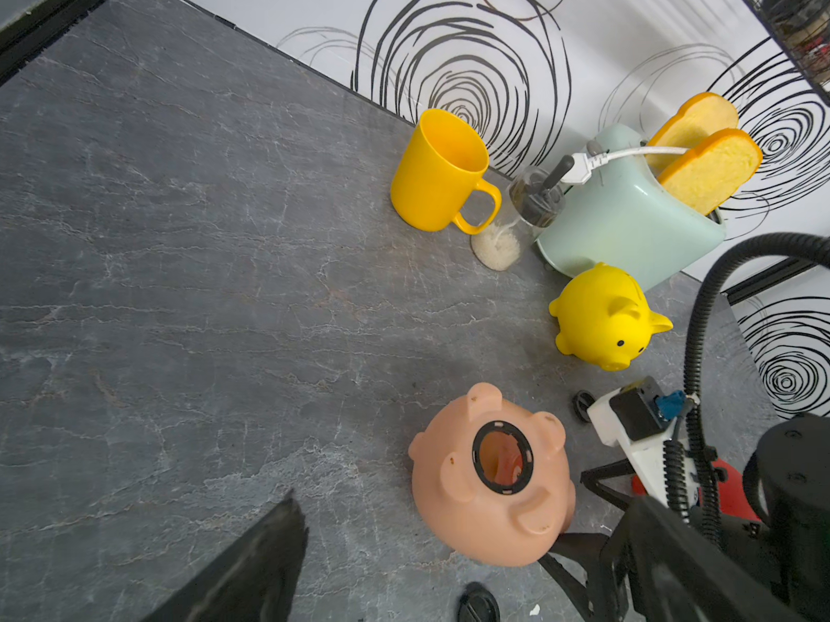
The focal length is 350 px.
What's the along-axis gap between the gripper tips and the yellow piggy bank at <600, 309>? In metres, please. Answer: Close to 0.291 metres.
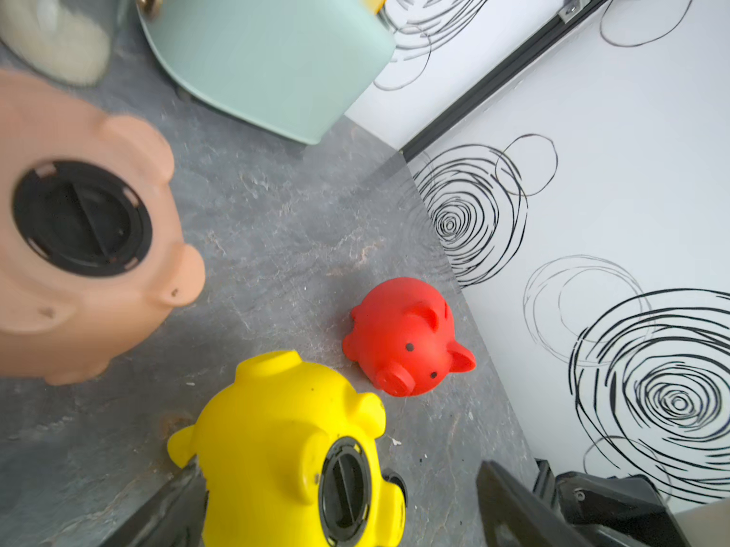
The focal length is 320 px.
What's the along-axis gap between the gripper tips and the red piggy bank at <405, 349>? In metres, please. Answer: Close to 0.171 metres.
